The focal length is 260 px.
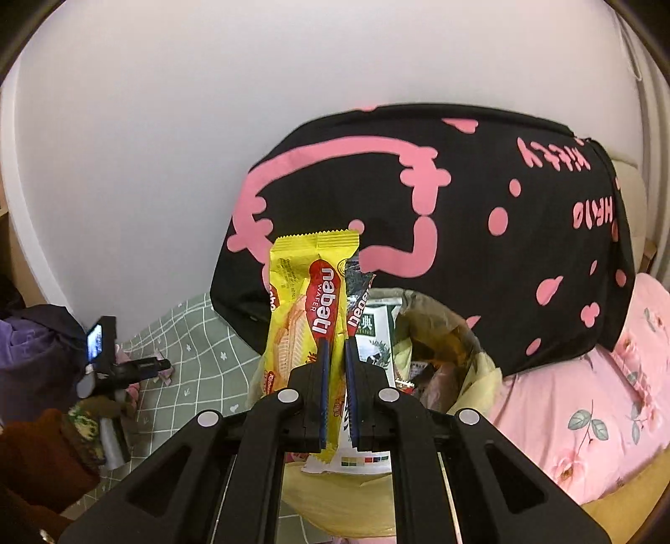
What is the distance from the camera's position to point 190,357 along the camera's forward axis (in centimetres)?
41.6

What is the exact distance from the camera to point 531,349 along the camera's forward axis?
448 millimetres

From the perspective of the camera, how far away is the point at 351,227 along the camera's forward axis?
0.305 meters

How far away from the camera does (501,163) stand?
1.029 ft

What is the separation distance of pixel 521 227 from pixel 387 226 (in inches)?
9.05

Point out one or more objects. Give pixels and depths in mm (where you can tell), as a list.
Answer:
- pink floral blanket (607,398)
- yellow trash bag (440,360): 234 mm
- yellow Nabati wafer wrapper (306,301): 140 mm

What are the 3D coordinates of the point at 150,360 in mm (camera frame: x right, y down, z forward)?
(-287, 125, 314)

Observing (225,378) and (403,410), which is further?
(225,378)

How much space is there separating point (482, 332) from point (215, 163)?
0.517 m

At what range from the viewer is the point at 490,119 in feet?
1.107

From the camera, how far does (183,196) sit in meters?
0.365

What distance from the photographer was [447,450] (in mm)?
64

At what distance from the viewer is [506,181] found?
0.311 metres

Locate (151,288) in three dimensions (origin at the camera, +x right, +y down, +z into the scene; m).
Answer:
(-0.378, 0.016, 0.436)

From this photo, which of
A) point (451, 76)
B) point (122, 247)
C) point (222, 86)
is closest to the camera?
point (222, 86)

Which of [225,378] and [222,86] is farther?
[225,378]

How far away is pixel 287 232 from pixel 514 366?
0.535 meters

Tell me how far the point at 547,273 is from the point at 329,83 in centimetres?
50.6
